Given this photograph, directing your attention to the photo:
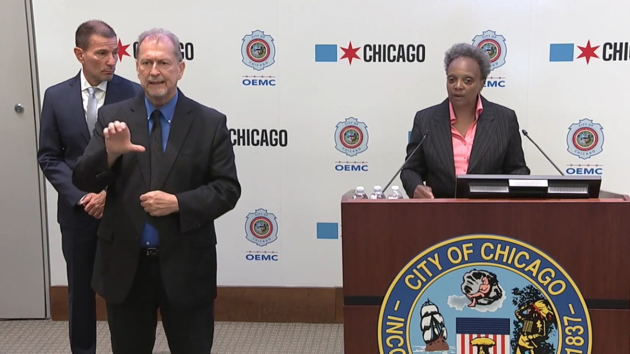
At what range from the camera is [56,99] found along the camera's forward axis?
9.02 ft

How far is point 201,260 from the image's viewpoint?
2.19m

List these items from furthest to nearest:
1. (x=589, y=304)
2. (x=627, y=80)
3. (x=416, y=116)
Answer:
(x=627, y=80) > (x=416, y=116) > (x=589, y=304)

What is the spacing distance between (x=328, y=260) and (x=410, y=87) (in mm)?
1093

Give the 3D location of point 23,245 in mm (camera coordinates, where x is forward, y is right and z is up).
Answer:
(3789, -1738, -408)

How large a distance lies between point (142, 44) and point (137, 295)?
2.82 ft

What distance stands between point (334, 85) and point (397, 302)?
1824 mm

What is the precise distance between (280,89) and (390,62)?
0.63m

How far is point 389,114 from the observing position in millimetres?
3504

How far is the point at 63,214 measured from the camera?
281 centimetres

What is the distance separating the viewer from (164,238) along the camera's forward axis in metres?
2.11

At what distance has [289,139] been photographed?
141 inches

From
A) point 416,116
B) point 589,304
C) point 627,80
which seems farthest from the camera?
point 627,80

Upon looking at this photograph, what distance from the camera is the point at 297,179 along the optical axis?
3.62 m

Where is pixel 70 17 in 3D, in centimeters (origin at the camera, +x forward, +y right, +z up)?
(357, -138, 90)

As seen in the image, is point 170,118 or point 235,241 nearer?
point 170,118

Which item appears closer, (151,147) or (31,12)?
(151,147)

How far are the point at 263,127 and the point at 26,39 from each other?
1.44 m

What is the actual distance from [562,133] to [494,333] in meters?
1.84

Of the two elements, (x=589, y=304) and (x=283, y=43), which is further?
(x=283, y=43)

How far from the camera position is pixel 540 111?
11.2 ft

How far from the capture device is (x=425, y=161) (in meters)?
2.62

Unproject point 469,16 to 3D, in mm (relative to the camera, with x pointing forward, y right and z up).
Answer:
(3378, 821, 856)
